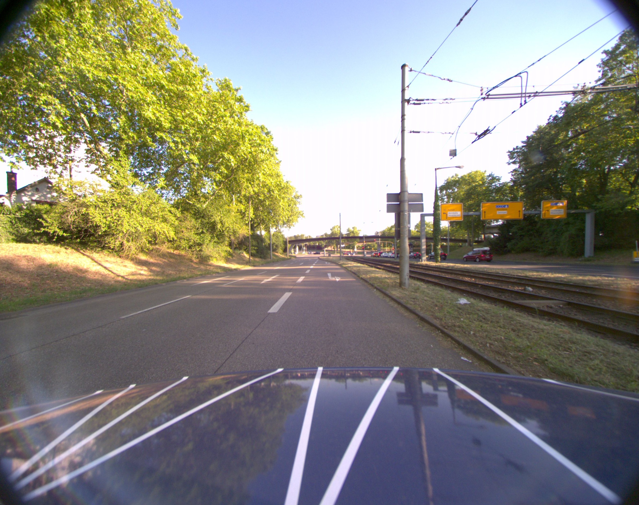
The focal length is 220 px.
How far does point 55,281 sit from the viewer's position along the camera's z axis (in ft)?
34.0

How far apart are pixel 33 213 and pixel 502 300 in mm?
27758

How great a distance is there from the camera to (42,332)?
529 centimetres

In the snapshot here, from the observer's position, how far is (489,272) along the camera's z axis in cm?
1457

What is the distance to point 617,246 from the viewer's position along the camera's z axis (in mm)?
25738

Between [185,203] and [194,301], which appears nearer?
[194,301]

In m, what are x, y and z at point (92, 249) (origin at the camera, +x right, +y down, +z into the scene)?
(-15.44, -0.38, 15.20)

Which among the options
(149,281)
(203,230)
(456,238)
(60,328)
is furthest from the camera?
(456,238)

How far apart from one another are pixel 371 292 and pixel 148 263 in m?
17.0

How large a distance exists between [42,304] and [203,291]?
4929 millimetres

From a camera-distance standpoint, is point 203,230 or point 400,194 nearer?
point 400,194

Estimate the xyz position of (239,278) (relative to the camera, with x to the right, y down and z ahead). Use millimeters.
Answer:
(-5619, 1657, 15624)

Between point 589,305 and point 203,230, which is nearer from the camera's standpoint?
point 589,305

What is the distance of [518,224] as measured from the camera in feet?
123

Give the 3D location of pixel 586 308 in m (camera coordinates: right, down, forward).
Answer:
(7.48, 1.50, 6.32)

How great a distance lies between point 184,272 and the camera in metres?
18.0

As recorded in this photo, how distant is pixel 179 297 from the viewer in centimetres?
918

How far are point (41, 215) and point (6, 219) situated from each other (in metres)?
1.53

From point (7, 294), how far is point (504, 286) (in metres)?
20.2

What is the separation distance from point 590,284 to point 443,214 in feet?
58.7

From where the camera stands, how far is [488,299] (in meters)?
7.61

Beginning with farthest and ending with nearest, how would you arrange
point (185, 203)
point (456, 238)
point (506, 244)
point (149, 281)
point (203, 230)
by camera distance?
point (456, 238), point (506, 244), point (185, 203), point (203, 230), point (149, 281)

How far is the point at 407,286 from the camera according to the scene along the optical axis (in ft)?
26.7
